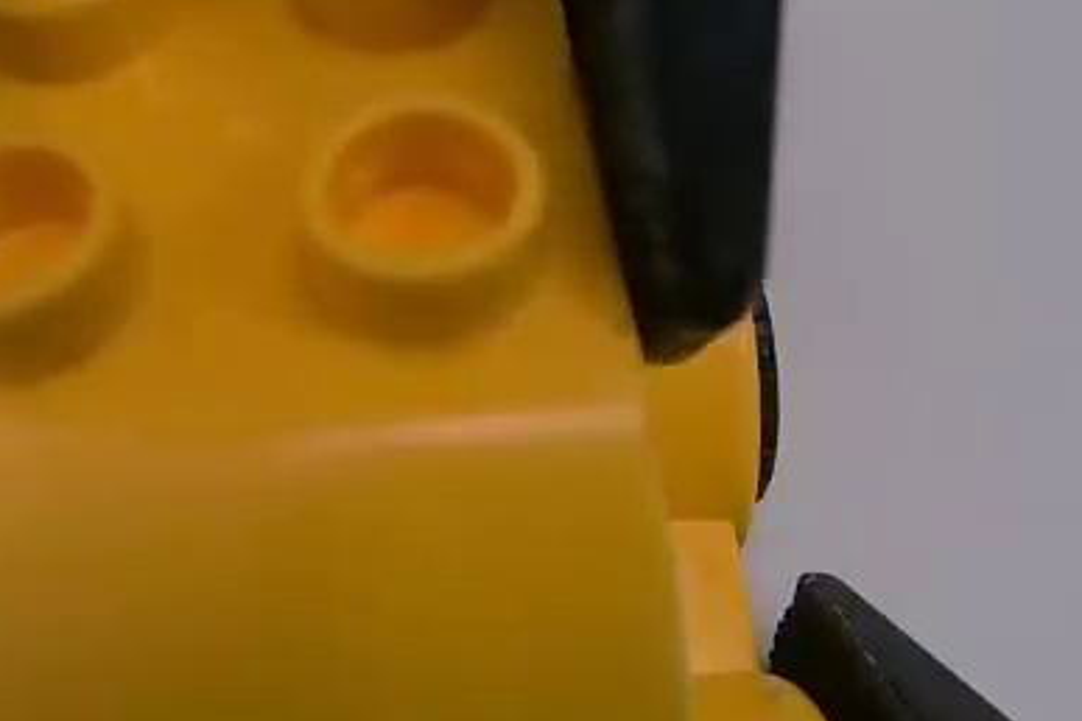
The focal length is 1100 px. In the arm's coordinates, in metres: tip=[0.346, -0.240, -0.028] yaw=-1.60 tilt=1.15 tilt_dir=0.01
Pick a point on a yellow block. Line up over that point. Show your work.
Yellow block: pixel (241, 557)
Going straight down, the gripper lands at: (423, 641)
Gap right in the picture ≈ -0.002 m
Gap up in the picture ≈ -0.017 m (as if seen from straight overhead; perspective puts the point's pixel above the landing spot)
Picture right, in the arm's axes = (cos(yaw), sin(yaw)) = (cos(-1.60), sin(-1.60)) = (-0.029, -1.000)
Picture up, in the arm's axes = (-sin(yaw), cos(yaw)) = (1.000, -0.029)
Move = gap right × picture right + gap up × picture up = -0.002 × (-0.029, -1.000) + (-0.017) × (1.000, -0.029) = (-0.017, 0.002) m
Goal = tip + move = (0.346, -0.240) + (-0.017, 0.002) = (0.329, -0.238) m
Length of the move = √((-0.017)² + 0.002²) = 0.017 m
Already lined up (within 0.02 m)? 0.017 < 0.02, so yes
